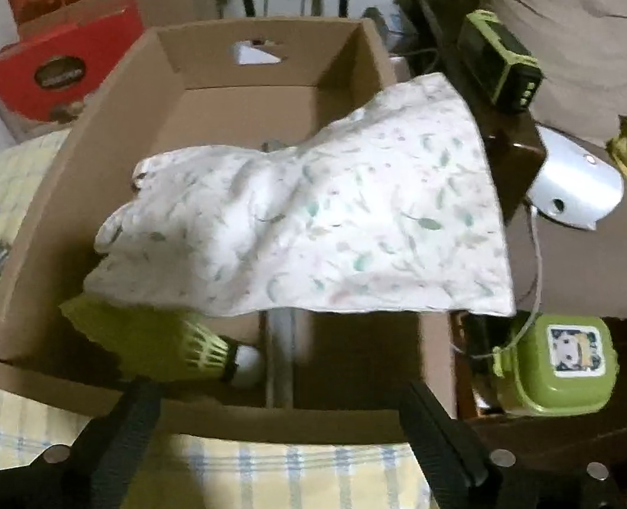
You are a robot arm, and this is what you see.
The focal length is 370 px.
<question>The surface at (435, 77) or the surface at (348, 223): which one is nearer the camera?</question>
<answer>surface at (348, 223)</answer>
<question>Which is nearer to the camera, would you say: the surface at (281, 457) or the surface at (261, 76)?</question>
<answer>surface at (281, 457)</answer>
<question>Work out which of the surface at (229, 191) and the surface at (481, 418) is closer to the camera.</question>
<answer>surface at (229, 191)</answer>
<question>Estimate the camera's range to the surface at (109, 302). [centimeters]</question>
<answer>17.5</answer>
